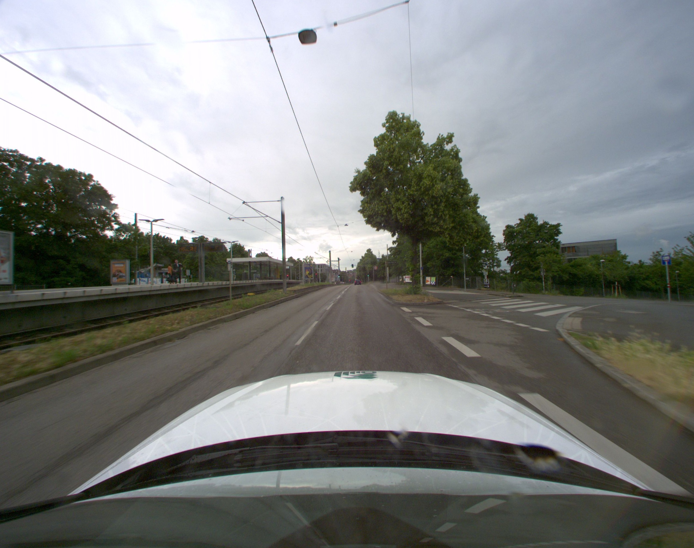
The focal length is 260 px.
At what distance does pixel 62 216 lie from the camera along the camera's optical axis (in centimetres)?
2669

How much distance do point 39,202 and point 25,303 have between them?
2905 cm

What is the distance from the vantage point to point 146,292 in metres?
11.9

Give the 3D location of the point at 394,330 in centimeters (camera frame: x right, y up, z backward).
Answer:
(112, -150, -684)

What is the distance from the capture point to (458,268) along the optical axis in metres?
34.1

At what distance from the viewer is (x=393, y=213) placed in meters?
15.0

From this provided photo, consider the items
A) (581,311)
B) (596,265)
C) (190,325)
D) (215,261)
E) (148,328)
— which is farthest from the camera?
(215,261)

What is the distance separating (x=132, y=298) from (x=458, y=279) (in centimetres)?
3428

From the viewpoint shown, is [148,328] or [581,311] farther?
[581,311]

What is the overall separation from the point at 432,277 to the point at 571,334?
30.9m

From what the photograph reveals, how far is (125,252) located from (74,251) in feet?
19.2

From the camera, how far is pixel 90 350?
4944 mm

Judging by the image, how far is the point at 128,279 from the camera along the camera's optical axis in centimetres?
2189

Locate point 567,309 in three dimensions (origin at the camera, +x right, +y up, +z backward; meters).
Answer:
(9.18, -1.57, -11.07)

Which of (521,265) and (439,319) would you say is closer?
(439,319)

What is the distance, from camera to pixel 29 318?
809 centimetres

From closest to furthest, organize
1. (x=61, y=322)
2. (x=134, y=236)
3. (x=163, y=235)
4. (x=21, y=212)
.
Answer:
(x=61, y=322), (x=21, y=212), (x=134, y=236), (x=163, y=235)

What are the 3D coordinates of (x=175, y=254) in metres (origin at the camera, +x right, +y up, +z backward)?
(-52.45, 5.38, -77.21)

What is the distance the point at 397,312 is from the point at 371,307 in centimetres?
196

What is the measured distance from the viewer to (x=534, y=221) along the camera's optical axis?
4115 cm

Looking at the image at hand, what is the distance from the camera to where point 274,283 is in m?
33.3

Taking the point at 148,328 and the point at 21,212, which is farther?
the point at 21,212

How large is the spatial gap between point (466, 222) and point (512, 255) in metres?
32.3
